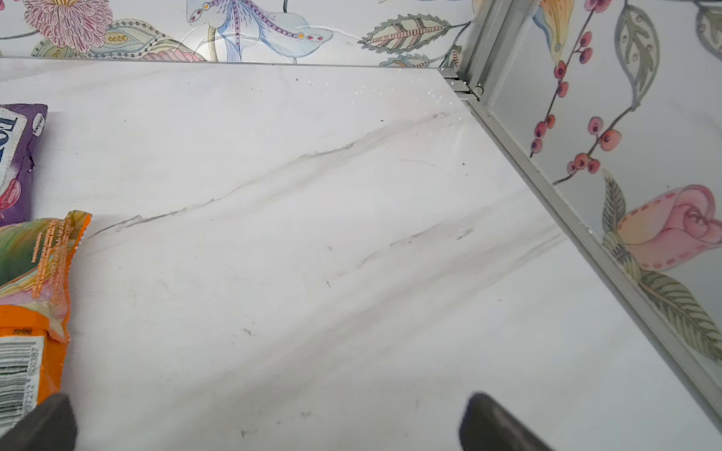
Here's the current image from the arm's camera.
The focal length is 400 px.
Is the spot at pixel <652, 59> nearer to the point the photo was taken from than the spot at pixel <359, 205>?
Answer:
Nope
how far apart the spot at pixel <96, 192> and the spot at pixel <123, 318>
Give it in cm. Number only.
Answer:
9.9
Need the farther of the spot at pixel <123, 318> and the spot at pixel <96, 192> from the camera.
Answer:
spot at pixel <96, 192>
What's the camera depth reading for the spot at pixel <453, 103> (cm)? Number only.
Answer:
41.3
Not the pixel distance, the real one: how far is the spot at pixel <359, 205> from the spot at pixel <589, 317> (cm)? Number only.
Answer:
14.3
